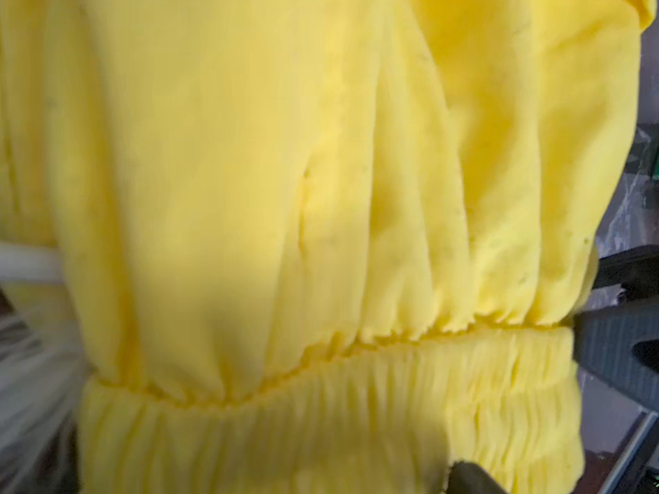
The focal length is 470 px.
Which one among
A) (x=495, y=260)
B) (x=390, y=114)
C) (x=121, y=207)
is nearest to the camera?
(x=121, y=207)

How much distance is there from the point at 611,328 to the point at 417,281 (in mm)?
92

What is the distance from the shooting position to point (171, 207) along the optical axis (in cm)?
6.8

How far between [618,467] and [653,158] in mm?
232

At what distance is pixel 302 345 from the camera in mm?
84

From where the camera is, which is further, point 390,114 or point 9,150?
point 390,114

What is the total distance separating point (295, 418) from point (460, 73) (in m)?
0.084

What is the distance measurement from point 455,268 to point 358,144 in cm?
3.8

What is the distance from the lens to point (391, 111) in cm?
9.4

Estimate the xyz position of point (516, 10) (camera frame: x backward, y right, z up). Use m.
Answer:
(-0.117, 0.043, 0.053)

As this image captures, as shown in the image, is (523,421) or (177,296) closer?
(177,296)

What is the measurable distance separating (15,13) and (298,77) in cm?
4.9

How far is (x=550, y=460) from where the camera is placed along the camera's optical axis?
0.451ft

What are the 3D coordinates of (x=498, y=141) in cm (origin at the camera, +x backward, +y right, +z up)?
(-11.8, 3.9, 2.4)

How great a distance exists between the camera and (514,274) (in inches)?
4.86

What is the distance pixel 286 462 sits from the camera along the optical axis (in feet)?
0.265

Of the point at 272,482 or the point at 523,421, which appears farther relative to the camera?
the point at 523,421

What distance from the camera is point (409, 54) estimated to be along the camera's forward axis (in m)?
0.103

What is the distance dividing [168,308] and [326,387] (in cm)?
3.2

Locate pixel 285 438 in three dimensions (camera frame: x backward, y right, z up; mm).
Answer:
(-80, -8, -30)

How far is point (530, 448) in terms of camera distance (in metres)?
0.130

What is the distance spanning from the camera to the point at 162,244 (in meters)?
0.069

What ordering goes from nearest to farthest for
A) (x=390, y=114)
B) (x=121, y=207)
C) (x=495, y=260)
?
(x=121, y=207)
(x=390, y=114)
(x=495, y=260)
